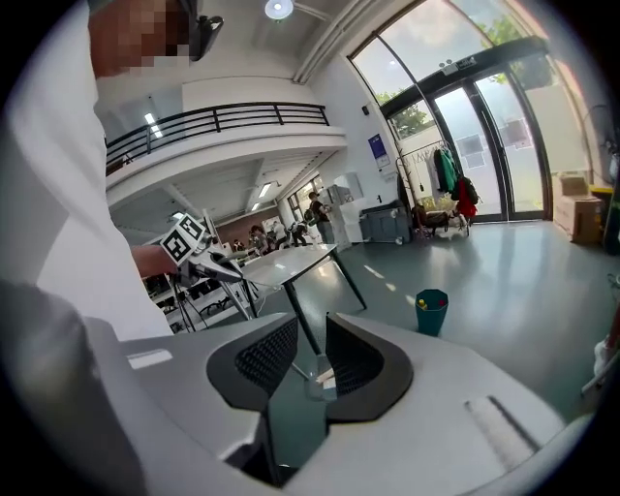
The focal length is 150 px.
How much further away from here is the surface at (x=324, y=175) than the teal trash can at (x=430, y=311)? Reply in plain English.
Estimated 11.5 ft.
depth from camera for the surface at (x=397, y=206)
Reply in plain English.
8.0 ft, roughly.
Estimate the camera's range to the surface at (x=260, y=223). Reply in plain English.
The surface at (x=260, y=223) sits about 15.2 ft away.
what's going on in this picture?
it's a fisheye view past a gripper's jaws into a bright, high-ceilinged room with a white table, a small bin, a clothes rack by glass doors, and a person in white close by on the left.
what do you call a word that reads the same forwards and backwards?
it's called a palindrome, like "level".
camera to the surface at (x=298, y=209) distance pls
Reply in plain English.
14.9 ft or so.
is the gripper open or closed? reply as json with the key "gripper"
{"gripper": "open"}
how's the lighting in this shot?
it's bright, with strong daylight coming in through the windows and dark corners around the round lens edge.
